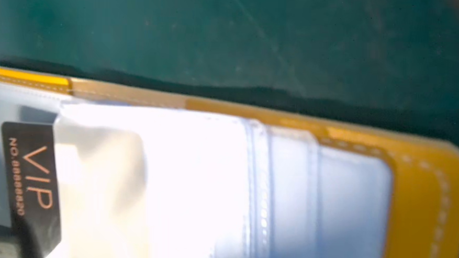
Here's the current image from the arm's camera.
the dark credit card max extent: 3.8 cm
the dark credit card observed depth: 11.4 cm
